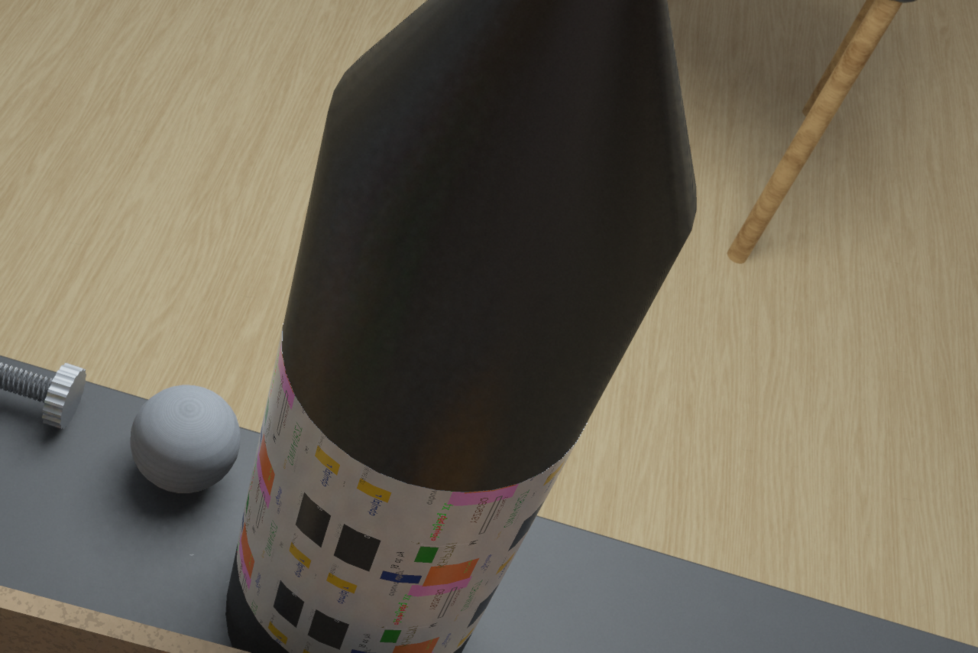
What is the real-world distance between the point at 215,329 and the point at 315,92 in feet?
1.427

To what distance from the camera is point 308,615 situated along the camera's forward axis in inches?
15.14

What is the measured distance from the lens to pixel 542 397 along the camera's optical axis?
296 millimetres

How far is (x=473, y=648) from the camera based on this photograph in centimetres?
46.8

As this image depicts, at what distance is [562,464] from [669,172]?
0.344 ft

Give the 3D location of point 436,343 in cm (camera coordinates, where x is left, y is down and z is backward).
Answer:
(1.2, 0.4, -27.9)

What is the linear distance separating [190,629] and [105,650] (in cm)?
8.1

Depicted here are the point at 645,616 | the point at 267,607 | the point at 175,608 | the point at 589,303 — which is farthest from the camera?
the point at 645,616

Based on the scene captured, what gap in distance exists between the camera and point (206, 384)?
1.364 m

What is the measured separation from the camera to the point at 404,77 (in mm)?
263

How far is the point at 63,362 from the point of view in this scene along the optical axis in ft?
4.384

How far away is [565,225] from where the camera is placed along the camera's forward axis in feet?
0.851

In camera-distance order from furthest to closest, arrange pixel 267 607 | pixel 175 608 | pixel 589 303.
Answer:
pixel 175 608, pixel 267 607, pixel 589 303

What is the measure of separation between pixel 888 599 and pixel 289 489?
120.4 centimetres

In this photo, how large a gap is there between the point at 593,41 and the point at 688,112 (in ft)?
5.526

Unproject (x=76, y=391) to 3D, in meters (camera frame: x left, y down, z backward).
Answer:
(0.155, 0.024, -0.478)

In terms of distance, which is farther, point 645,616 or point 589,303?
point 645,616

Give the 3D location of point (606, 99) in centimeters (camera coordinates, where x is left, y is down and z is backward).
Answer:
(-2.3, -4.5, -25.1)

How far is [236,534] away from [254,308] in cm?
99.3

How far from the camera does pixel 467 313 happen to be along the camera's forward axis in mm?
270

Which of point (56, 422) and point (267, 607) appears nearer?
point (267, 607)

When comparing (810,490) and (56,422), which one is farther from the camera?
(810,490)

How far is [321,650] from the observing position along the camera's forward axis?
0.396 m
